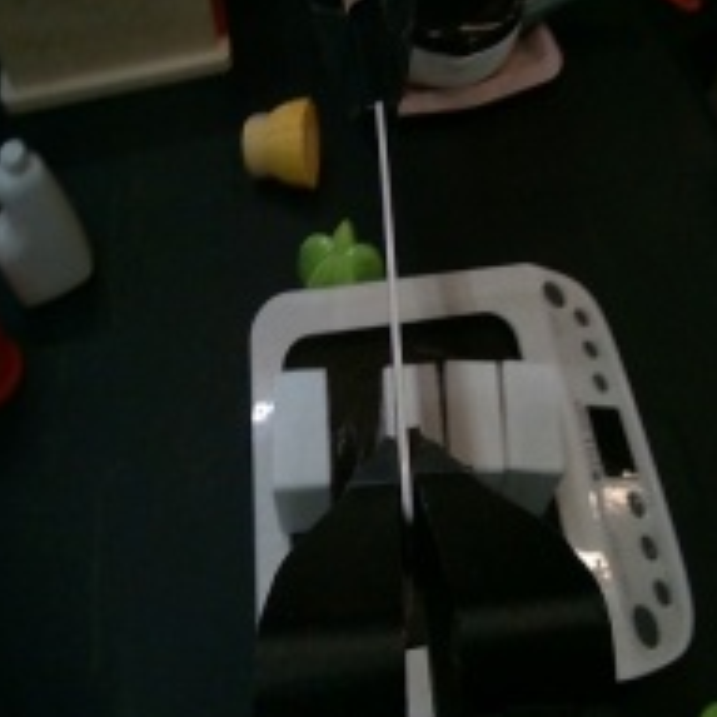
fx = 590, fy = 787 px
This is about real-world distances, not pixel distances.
The point at (369, 260) and the point at (621, 613) are 17.5 cm apart.
The segment joining the point at (707, 245) and the point at (182, 459) has a length of 31.0 cm.
The scene depth at the point at (369, 260) is 31.5 cm.
Comparing the point at (621, 613) and the point at (238, 313), the more distant object is the point at (238, 313).
The point at (621, 174) and the point at (238, 313) are 24.6 cm apart.
The point at (621, 174) appears at a camera distance of 36.5 cm.
The picture puts the point at (707, 245) at a depth of 33.9 cm.
The point at (182, 459) sits 29.0 cm from the camera.
